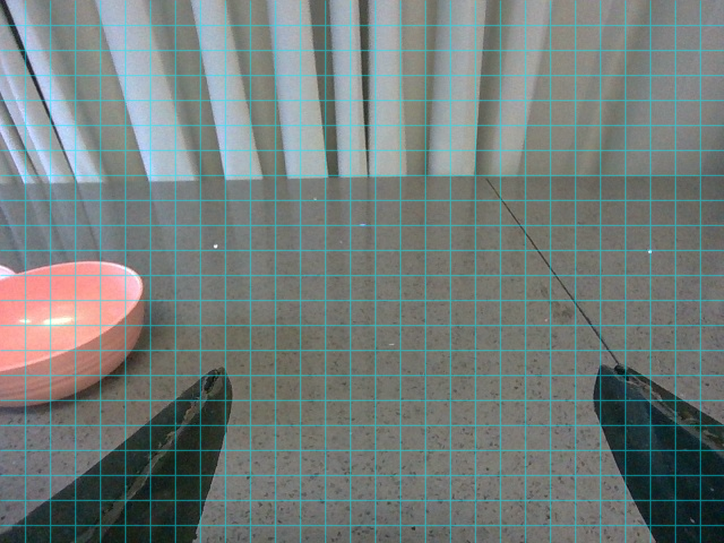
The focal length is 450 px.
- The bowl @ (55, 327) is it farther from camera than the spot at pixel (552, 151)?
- no
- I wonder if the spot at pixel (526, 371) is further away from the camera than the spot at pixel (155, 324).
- no
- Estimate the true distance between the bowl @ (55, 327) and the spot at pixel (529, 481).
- 14.4 inches
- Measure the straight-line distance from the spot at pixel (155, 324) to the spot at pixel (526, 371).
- 11.9 inches
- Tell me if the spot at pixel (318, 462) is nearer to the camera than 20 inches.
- yes
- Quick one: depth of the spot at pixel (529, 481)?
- 9.8 inches
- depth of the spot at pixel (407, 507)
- 9.3 inches
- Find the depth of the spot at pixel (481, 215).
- 22.9 inches
